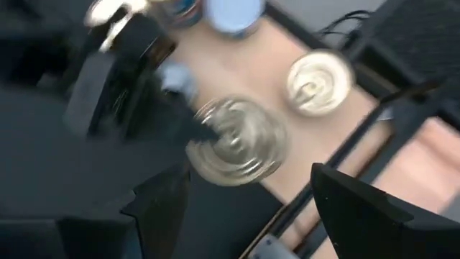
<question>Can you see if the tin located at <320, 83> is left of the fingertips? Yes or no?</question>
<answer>no</answer>
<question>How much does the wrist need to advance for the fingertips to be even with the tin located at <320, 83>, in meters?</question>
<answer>0.212</answer>
